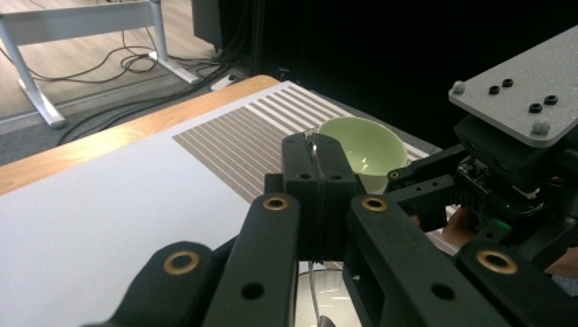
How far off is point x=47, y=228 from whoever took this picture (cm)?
31.9cm
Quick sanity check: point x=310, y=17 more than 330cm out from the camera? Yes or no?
No
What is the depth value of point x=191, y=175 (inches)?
15.9in
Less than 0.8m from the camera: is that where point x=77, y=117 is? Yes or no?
No
